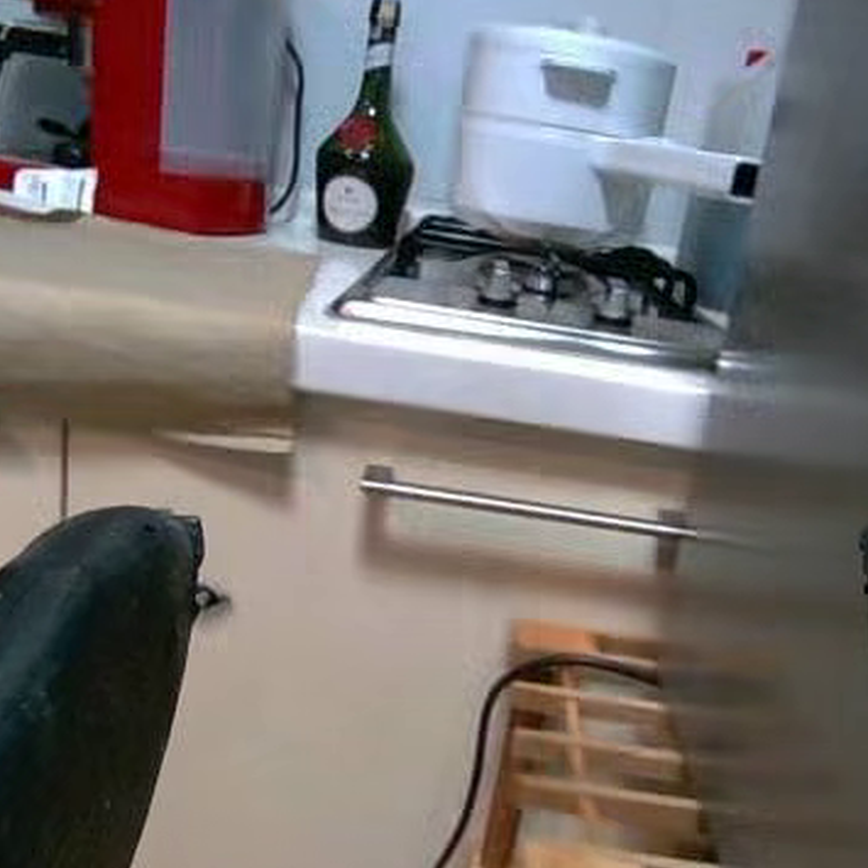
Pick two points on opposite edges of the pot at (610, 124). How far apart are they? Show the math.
Physical span ≈ 16.0 cm
Edge pixels: (595, 242), (622, 43)
Span in the image = sqrt((622 - 595)^2 + (242 - 43)^2) = 201 px
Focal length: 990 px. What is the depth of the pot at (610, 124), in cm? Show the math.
Distance = focal length * physical span / span in the image = 990 * 16.0 / 201 = 78.8 cm
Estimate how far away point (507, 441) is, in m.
0.575
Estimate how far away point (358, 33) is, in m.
1.009
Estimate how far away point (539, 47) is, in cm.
80.3
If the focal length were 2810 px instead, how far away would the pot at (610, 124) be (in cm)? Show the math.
Distance = focal length * physical span / span in the image = 2810 * 16.0 / 201 = 223.7 cm
